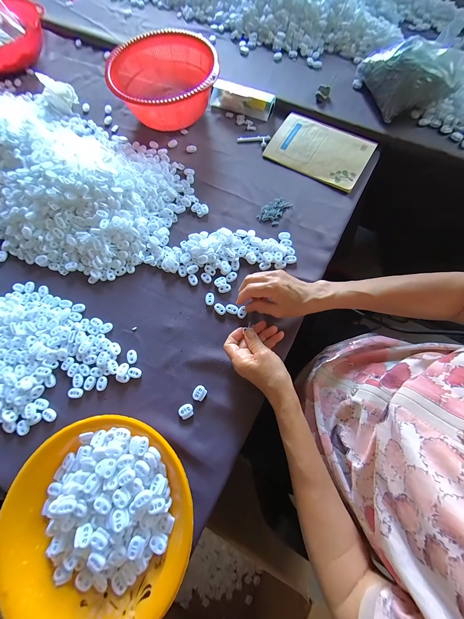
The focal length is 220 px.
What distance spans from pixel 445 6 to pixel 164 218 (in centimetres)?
101.5

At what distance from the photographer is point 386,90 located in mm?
480

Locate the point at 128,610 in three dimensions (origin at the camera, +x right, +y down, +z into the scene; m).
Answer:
(-0.123, 0.357, 0.263)

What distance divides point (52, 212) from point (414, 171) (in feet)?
2.601

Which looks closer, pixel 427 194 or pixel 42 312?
pixel 42 312

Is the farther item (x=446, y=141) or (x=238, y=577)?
(x=238, y=577)

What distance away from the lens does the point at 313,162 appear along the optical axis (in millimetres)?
479

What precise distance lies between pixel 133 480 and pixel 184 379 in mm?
139

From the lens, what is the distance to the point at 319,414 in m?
0.321

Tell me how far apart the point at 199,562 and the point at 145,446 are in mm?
692

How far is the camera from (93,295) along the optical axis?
41.0 cm

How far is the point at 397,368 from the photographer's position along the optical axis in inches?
11.10

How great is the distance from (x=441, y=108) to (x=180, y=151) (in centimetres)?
59.5

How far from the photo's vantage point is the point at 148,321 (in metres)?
0.392

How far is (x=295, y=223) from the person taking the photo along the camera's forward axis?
44.5 cm

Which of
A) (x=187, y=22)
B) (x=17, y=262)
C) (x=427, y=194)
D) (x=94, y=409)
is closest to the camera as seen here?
(x=94, y=409)

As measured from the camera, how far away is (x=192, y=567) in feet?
2.211

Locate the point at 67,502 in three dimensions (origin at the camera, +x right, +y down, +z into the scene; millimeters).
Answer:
(-210, 246, 282)

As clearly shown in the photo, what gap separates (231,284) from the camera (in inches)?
15.98

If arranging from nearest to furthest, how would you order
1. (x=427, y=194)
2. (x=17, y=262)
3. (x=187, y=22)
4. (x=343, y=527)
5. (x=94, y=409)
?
(x=343, y=527)
(x=94, y=409)
(x=17, y=262)
(x=427, y=194)
(x=187, y=22)

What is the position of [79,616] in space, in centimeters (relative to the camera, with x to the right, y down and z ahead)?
(-18.4, 37.2, 26.7)

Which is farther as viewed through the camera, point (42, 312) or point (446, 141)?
point (446, 141)

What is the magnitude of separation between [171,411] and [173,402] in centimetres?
1.3
